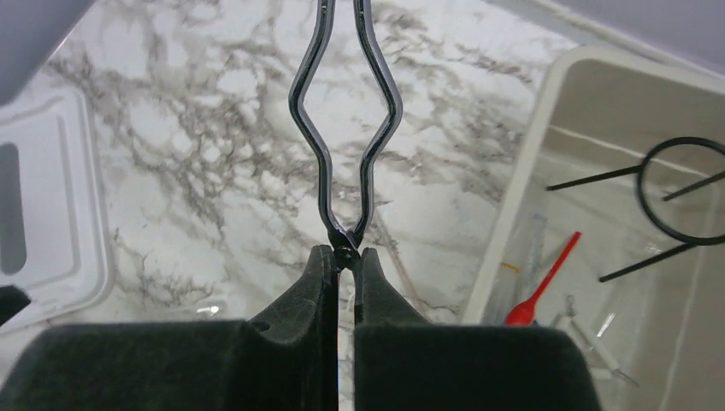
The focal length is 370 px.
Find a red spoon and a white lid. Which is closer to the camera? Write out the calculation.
Red spoon: pixel (521, 316), depth ≈ 32.8 cm
White lid: pixel (46, 145), depth ≈ 46.6 cm
Comparison: 32.8 < 46.6
Closer to the camera: red spoon
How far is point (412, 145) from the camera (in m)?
0.431
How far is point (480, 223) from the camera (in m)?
0.404
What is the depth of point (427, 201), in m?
0.415
